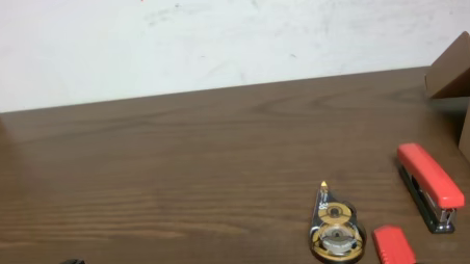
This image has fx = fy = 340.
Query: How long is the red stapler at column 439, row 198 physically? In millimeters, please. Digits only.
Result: 89
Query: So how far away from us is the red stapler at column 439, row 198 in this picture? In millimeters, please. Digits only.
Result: 265
